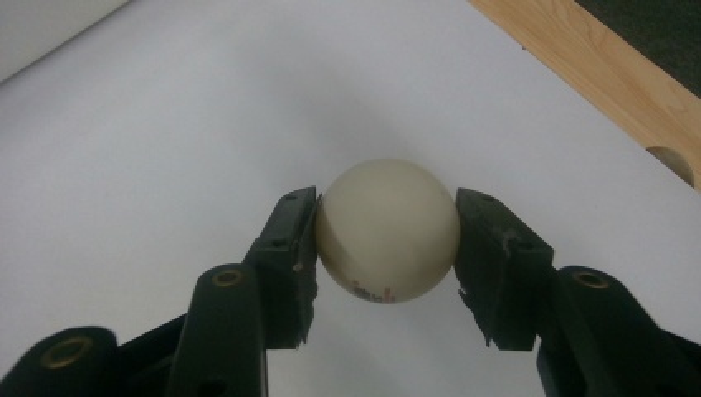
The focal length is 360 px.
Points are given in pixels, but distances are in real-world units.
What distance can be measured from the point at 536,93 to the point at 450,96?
6.9cm

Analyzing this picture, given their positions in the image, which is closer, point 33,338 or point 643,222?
point 33,338

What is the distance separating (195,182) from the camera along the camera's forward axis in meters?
0.229

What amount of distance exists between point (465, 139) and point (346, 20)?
12.6 cm

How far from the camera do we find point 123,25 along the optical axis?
0.248 meters

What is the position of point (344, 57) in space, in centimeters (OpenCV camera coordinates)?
(-0.4, -10.3, 26.2)

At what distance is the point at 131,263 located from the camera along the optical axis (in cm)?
21.3

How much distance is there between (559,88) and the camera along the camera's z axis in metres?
0.276

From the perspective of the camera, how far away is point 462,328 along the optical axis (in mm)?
226

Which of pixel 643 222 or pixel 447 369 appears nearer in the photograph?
pixel 447 369

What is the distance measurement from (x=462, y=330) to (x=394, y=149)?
12.5 cm

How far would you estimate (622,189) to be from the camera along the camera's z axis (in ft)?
0.859

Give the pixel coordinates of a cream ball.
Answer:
(386,230)

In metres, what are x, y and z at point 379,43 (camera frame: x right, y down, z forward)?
(0.022, -0.115, 0.268)

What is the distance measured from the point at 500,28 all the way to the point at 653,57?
3.976 feet

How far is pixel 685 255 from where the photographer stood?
0.255 metres

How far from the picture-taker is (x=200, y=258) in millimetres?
218

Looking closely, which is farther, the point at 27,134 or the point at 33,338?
the point at 27,134
